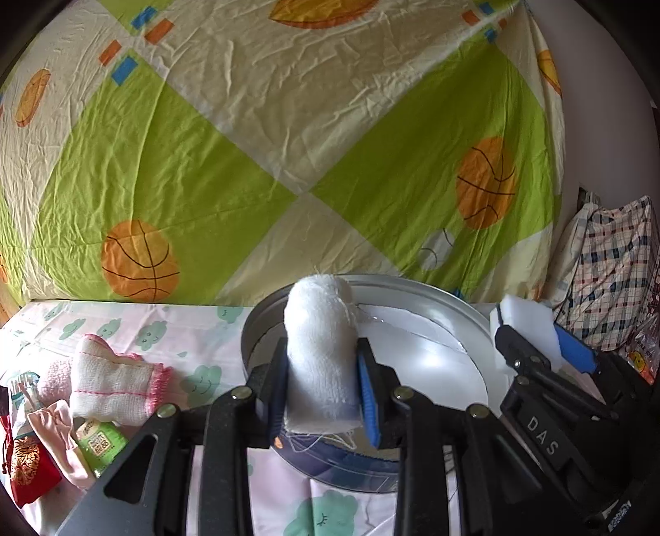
Compared with the spot at 185,300, is the spot at 371,169 farther from the camera? Answer yes or no. Answer: no
Does the camera see the spot at 240,268 at a greater distance than the spot at 213,377? Answer yes or no. Answer: yes
From where this photo was taken, how far away is the spot at 419,236? Answer: roughly 35.7 centimetres
Depth estimate for the spot at 294,216, please. Answer: roughly 31.7 centimetres
Between the spot at 185,300 and the spot at 419,236, what's the distance? Answer: roughly 37.7 centimetres
Find the distance between the spot at 240,268 and the spot at 123,279. Answer: roughly 19.9 centimetres
